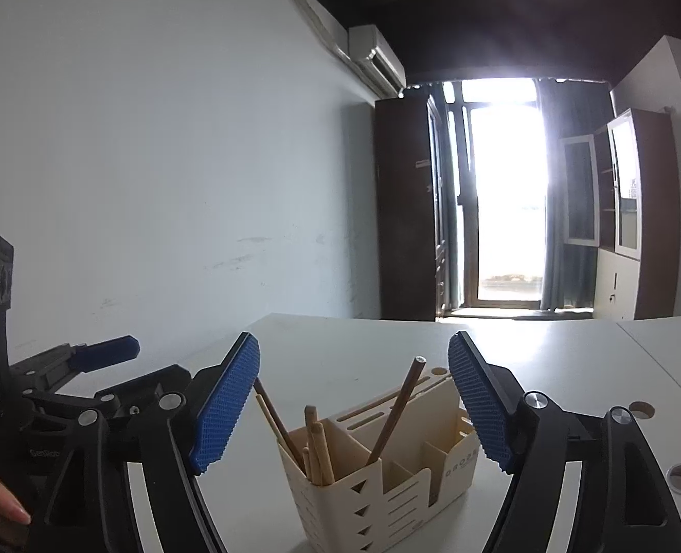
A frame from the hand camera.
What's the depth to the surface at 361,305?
I'd say 207.1cm.

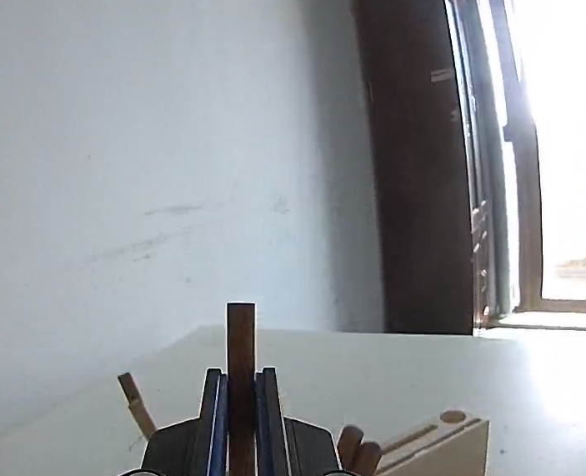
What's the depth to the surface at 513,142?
I'd say 296.1cm.

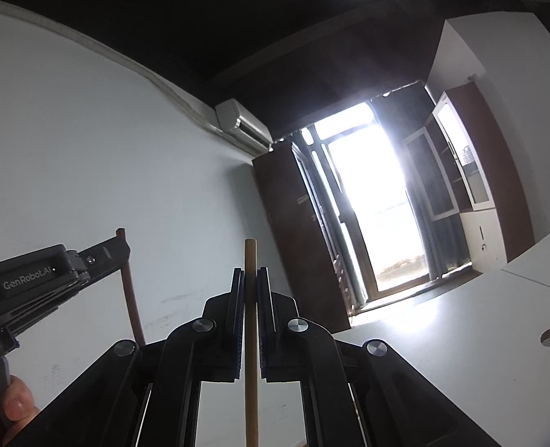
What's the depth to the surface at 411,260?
I'd say 285.8cm.

